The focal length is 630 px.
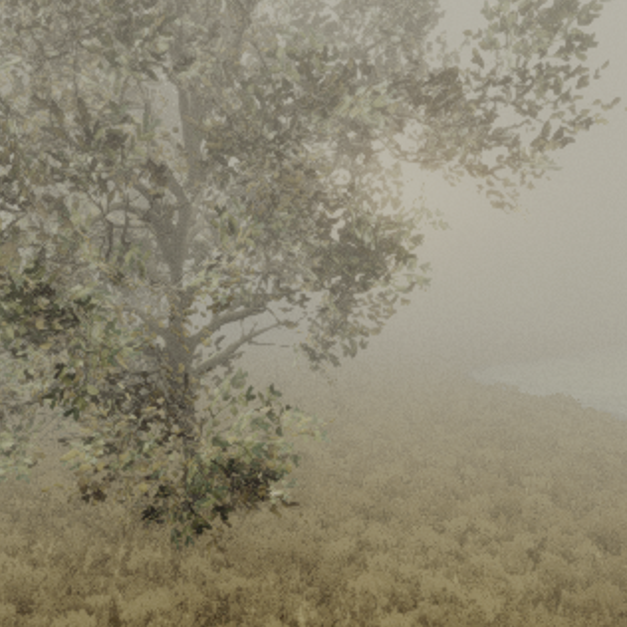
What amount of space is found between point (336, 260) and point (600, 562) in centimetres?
645

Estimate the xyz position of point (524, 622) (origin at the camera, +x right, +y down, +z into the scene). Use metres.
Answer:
(2.62, 3.95, 8.34)

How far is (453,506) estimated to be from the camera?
1245cm

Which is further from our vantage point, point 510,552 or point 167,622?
point 510,552

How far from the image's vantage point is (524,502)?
13.2 metres

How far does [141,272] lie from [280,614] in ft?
16.3

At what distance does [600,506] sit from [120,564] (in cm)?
987

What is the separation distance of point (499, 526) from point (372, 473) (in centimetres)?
427

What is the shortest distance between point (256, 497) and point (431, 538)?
4175 millimetres

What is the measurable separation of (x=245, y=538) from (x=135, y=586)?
231 centimetres

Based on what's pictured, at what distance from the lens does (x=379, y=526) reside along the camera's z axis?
11.7 metres

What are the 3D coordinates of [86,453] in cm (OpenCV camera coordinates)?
(-308, 190, 814)

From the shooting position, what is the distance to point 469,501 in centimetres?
1375

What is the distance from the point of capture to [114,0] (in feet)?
22.6

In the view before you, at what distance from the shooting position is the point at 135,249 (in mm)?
7294

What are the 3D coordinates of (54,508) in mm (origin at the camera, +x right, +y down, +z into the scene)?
(-5152, 3890, 11841)

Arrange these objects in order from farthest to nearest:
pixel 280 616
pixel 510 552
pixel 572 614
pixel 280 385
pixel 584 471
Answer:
pixel 280 385 > pixel 584 471 > pixel 510 552 > pixel 572 614 > pixel 280 616

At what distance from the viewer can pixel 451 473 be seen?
597 inches

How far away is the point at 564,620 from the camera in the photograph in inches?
321

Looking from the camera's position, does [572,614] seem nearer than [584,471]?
Yes

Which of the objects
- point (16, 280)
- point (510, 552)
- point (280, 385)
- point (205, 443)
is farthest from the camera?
point (280, 385)
